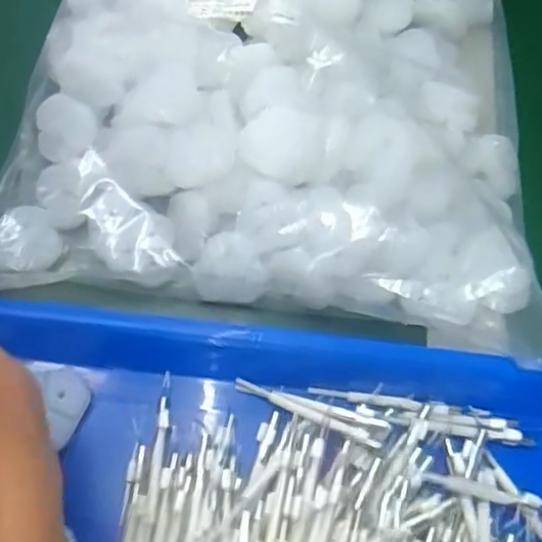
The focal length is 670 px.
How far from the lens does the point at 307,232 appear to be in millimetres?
331

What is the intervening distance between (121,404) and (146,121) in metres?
0.143

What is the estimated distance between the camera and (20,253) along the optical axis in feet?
1.134

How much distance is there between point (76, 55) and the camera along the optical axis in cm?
35.2

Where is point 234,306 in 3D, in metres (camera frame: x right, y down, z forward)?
(-0.019, 0.017, 0.354)

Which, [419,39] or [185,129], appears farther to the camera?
[419,39]

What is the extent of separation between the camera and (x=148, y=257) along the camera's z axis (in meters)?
0.348

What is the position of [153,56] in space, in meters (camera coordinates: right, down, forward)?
(-0.063, -0.115, 0.348)

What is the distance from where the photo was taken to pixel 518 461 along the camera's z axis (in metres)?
0.329

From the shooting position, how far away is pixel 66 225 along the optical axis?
0.357 m

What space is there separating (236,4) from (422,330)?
20.1 cm

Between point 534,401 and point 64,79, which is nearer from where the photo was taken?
point 534,401

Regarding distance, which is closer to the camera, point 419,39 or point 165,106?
point 165,106

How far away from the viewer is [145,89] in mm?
350

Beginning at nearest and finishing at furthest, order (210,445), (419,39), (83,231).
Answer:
(210,445) → (83,231) → (419,39)

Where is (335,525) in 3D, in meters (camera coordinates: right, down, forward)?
(0.027, 0.103, 0.301)

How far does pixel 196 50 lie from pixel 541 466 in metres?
0.261

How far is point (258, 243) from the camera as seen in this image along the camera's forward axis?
346mm

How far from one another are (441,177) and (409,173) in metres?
0.017

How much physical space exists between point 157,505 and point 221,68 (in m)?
0.209

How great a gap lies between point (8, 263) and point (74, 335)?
55 mm

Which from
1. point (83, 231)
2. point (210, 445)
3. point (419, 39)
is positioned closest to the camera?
point (210, 445)

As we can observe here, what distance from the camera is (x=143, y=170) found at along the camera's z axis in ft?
1.155
